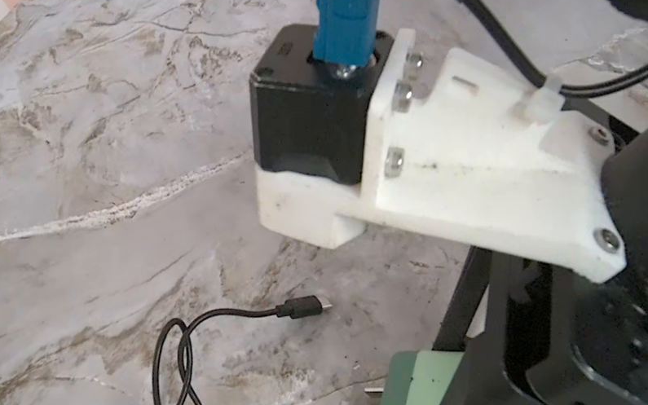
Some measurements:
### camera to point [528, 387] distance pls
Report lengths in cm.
From the viewpoint of this photo, point [528, 387] is 12.9 cm away.

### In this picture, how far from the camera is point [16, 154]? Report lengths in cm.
Point [16, 154] has a depth from the camera of 33.8 cm.

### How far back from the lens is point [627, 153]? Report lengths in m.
Point [627, 153] is at a depth of 0.144 m.

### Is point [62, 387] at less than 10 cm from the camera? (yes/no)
no

